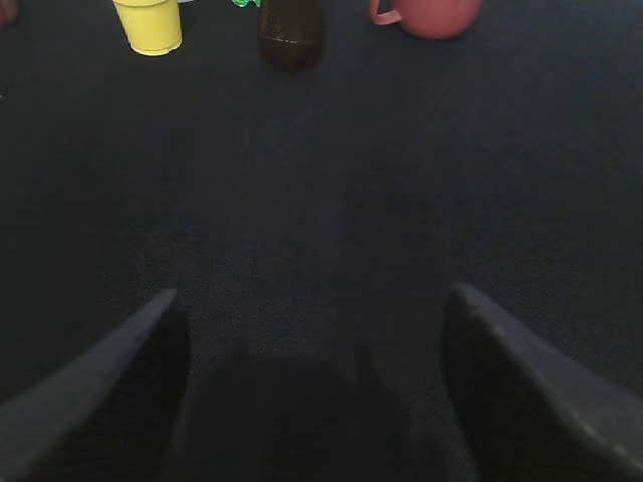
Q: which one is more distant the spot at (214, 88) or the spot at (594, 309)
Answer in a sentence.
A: It's the spot at (214, 88).
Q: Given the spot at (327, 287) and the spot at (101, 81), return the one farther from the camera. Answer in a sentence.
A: It would be the spot at (101, 81).
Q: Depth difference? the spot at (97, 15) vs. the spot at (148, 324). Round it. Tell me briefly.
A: Roughly 14 inches farther from the camera.
